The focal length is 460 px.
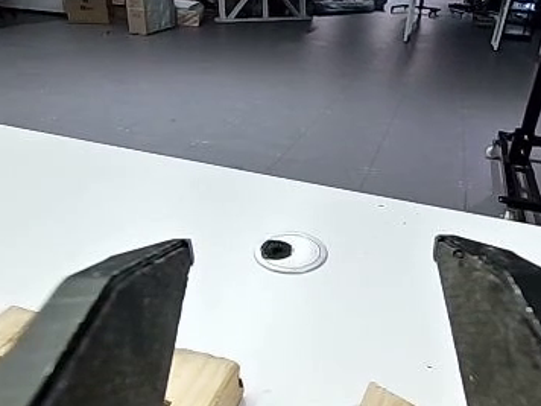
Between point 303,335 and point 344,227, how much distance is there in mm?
141

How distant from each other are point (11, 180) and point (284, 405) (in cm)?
39.2

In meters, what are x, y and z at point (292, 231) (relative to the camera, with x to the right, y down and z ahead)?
(0.020, 0.025, 0.401)

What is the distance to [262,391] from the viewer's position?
25.3cm

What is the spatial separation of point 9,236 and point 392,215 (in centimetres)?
33.4

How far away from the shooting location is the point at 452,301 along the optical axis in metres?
0.09

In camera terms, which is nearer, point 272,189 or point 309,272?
point 309,272

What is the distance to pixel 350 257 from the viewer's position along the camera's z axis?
368mm

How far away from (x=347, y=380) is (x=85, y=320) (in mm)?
224

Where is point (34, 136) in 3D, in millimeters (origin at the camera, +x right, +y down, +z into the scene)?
(-298, -84, 606)

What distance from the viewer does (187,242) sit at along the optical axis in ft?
0.34

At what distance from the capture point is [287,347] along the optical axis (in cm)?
28.3

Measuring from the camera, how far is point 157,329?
3.33 inches

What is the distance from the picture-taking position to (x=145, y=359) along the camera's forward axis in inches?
3.09

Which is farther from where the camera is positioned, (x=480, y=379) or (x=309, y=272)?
(x=309, y=272)

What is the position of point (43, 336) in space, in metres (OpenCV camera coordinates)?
(-0.030, 0.018, 0.062)

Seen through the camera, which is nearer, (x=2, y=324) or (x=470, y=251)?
(x=470, y=251)

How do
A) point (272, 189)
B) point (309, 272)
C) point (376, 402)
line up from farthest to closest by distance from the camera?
point (272, 189), point (309, 272), point (376, 402)

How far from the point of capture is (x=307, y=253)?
0.37 m

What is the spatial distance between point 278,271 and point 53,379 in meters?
0.30

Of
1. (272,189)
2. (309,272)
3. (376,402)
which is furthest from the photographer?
(272,189)

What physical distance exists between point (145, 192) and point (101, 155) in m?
0.12

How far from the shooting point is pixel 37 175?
1.641 ft
